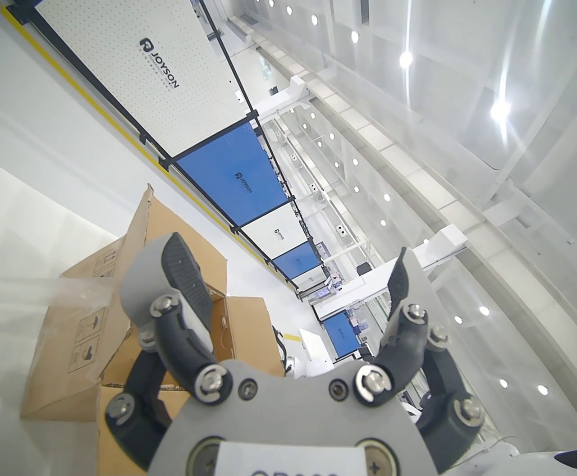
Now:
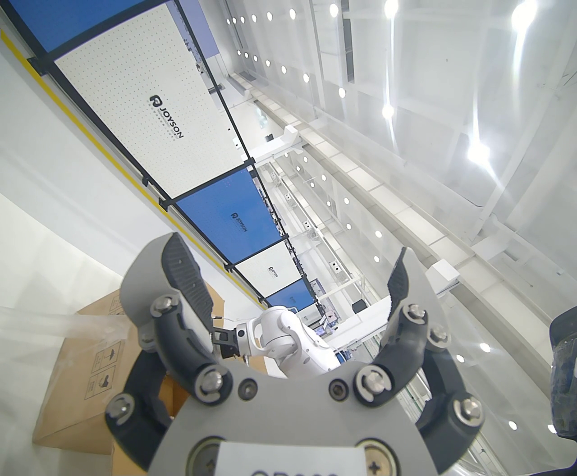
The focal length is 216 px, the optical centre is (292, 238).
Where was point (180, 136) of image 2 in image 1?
[175, 85]
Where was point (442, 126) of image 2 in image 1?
[465, 79]
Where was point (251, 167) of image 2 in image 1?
[256, 124]
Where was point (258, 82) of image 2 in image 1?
[260, 26]
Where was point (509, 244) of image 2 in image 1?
[522, 210]
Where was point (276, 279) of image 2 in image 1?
[282, 241]
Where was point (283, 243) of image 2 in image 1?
[289, 205]
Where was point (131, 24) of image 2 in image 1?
out of view
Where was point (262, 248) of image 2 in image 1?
[268, 210]
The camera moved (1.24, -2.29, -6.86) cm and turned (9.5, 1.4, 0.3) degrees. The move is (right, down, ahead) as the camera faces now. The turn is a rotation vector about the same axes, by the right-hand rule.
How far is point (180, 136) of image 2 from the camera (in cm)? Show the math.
In image 1: (175, 85)
Lens distortion: too large to triangulate
Depth ≈ 211.4 cm
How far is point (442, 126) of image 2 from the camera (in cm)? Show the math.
In image 1: (465, 79)
Lens distortion: too large to triangulate
Depth ≈ 408.8 cm
